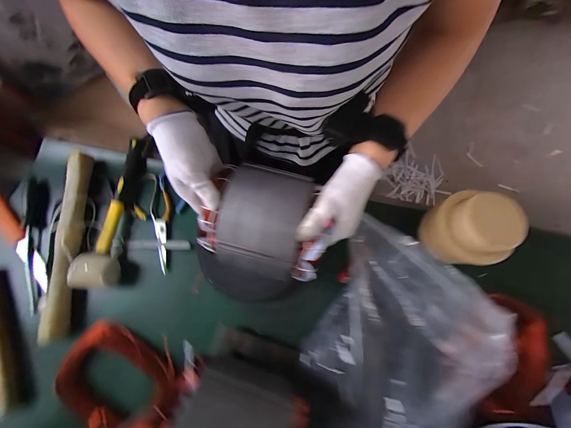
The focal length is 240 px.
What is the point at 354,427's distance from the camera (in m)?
0.287

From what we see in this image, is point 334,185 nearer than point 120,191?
Yes

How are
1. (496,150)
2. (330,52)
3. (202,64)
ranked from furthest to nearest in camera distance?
(496,150) → (202,64) → (330,52)

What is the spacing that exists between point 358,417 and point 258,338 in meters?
0.169

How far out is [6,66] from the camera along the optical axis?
65.4cm

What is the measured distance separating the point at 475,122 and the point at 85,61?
7.632ft

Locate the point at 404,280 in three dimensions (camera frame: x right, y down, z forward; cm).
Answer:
(17.3, 9.7, 35.1)

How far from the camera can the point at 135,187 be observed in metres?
0.469

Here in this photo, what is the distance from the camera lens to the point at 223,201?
289mm

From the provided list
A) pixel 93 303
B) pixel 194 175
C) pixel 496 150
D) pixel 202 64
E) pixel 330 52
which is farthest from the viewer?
pixel 496 150

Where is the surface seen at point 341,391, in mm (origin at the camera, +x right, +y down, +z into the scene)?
(71, 226, 308)

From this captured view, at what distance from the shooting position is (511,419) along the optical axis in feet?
1.092

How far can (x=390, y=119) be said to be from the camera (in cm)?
28.0

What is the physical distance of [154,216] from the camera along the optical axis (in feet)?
1.504

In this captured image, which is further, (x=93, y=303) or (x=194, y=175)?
(x=93, y=303)

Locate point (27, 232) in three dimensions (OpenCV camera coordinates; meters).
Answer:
(-0.482, 0.035, 0.451)

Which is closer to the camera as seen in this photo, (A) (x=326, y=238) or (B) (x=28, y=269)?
(A) (x=326, y=238)

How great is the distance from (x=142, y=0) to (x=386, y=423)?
1.565 ft

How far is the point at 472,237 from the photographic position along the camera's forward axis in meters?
0.342

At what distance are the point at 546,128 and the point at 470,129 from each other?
0.403 metres

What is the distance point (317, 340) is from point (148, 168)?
0.457m

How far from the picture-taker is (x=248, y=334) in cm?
38.6

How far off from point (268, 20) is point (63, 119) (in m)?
0.803
